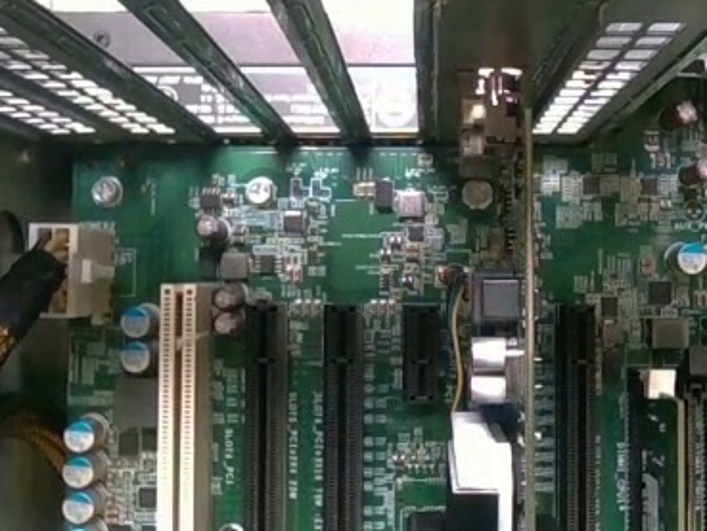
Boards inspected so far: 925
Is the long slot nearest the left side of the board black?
No, that slot is a cream or off-white colour.
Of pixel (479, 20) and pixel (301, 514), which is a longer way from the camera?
pixel (301, 514)
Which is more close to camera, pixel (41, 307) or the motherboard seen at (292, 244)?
pixel (41, 307)
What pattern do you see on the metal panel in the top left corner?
It has a grid of rows of small bright openings.
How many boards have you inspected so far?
I have inspected 925 boards so far.
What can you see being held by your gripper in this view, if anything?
Nothing
